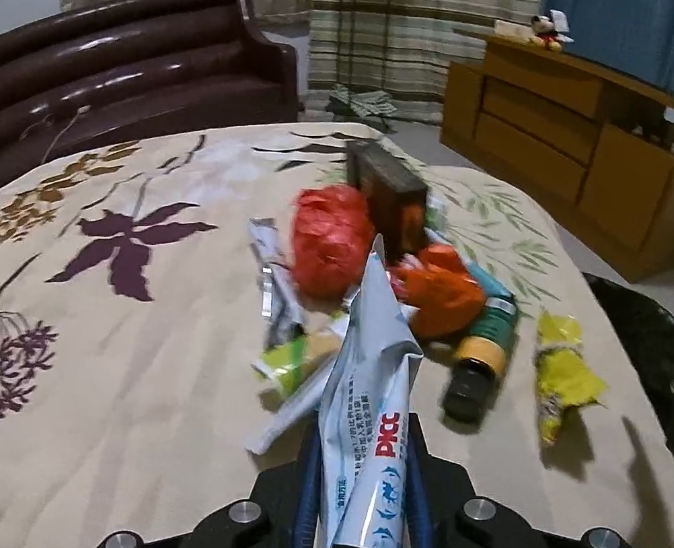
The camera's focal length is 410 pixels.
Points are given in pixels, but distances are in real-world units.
1. Measure how far pixel (354, 87) and pixel (160, 334) are from each other.
~238.5 cm.
2. I need the depth offset of pixel (614, 164) relative to pixel (457, 184), please.
~82.5 cm.
3. the depth at pixel (160, 334)?
~20.3 cm.
4. Taking pixel (437, 440) as the reference, how far behind it is pixel (319, 193) in depth?
~7.7 cm.
5. What is the depth value of pixel (518, 375)?
~18.3 cm.
6. How far is pixel (518, 375) away from pixel (614, 164)?
~139.5 cm.
7. Could you check if pixel (354, 87) is closer to the camera than 95 cm? Return a boolean.
False
